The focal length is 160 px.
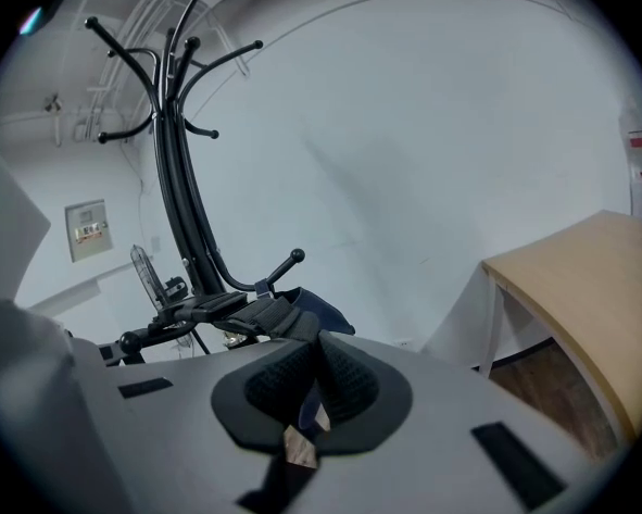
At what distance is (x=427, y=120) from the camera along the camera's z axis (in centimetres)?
46.8

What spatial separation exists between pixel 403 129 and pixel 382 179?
8.90 inches

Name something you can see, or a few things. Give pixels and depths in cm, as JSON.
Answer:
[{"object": "low hook", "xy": [281, 271], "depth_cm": 23.7}]

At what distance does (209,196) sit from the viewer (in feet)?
3.076

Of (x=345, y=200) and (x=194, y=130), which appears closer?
(x=194, y=130)

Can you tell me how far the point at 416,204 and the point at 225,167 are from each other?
3.397 ft

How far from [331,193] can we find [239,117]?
74.1 centimetres

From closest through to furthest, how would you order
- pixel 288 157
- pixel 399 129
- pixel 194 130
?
pixel 194 130
pixel 399 129
pixel 288 157

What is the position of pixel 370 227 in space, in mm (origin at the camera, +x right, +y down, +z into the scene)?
(206, -120, 659)

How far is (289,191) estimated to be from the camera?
734mm

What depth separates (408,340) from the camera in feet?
2.415

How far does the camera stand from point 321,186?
26.77 inches

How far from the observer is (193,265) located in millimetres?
194

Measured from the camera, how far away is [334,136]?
1.973 feet

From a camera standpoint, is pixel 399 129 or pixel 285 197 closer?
pixel 399 129

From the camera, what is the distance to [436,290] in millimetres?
631

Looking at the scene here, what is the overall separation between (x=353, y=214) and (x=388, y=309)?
0.460 metres

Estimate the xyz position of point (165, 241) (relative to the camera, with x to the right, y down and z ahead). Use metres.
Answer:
(-1.659, -0.146, 1.360)
